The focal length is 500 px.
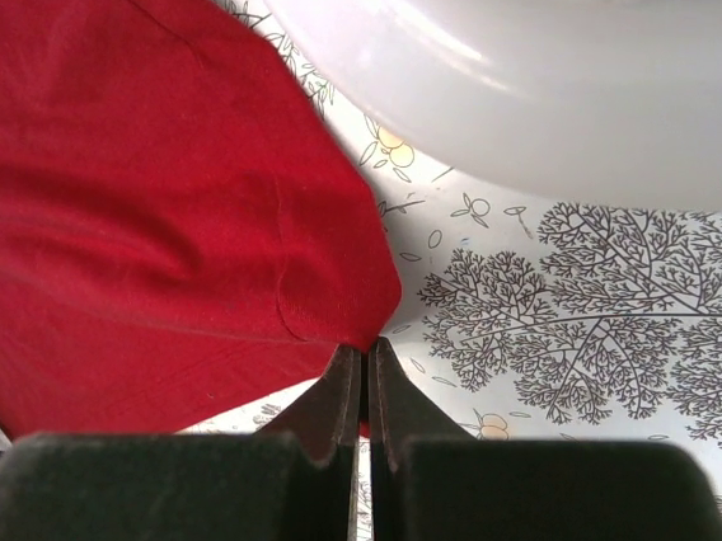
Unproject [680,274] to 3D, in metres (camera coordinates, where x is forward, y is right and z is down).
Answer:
(0.138, 0.090, 0.001)

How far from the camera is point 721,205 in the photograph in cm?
12.6

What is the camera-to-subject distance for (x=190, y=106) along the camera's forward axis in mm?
189

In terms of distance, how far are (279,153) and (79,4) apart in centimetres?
9.5

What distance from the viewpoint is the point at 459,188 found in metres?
0.16

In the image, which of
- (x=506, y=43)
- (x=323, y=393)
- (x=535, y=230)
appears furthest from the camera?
(x=535, y=230)

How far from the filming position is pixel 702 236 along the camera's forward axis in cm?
13.1

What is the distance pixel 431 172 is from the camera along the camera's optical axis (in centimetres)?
16.1

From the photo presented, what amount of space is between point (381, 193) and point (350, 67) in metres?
0.04

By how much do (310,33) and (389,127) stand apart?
0.04m

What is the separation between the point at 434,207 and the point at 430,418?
94 millimetres

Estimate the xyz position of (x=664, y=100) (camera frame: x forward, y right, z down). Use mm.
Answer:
(122, 75, -42)

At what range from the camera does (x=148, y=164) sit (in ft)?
0.69

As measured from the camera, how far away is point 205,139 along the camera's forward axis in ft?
0.63

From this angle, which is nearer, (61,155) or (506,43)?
(506,43)

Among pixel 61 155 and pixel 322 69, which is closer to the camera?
pixel 322 69

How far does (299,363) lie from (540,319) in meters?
0.11

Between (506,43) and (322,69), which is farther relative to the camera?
(322,69)

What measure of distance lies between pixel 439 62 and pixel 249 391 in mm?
181

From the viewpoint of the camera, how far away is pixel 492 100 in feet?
0.47

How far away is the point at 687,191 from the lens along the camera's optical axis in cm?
12.8

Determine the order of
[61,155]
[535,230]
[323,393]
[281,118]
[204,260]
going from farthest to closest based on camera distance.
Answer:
[61,155], [204,260], [281,118], [535,230], [323,393]

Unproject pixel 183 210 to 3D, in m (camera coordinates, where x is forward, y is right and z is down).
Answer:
(0.209, -0.073, -0.025)
